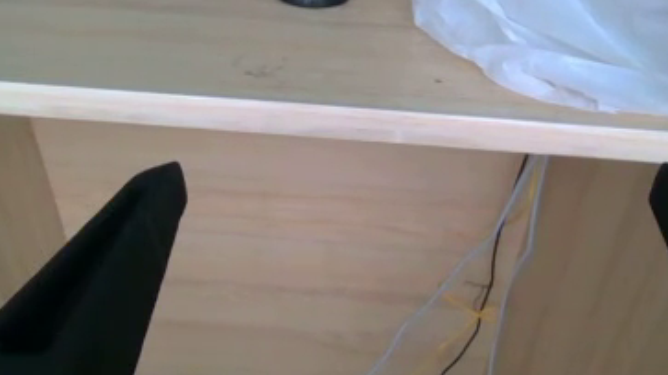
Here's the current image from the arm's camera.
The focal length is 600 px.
Q: What's the camera's distance to the point at (453, 243)? Roughly is fine. Use a full sentence.
A: Along the camera's viewing axis, the point at (453, 243) is 36 inches out.
Q: Of the two, the point at (146, 11) and the point at (74, 79), which one is farther back? Use a full sentence.
A: Of the two, the point at (146, 11) and the point at (74, 79), the farther is the point at (146, 11).
Q: Of the point at (530, 223) and the point at (127, 317), which lies nearer to the camera? Use a full sentence.
A: Comparing how far the point at (530, 223) and the point at (127, 317) are from the camera, the nearer is the point at (127, 317).
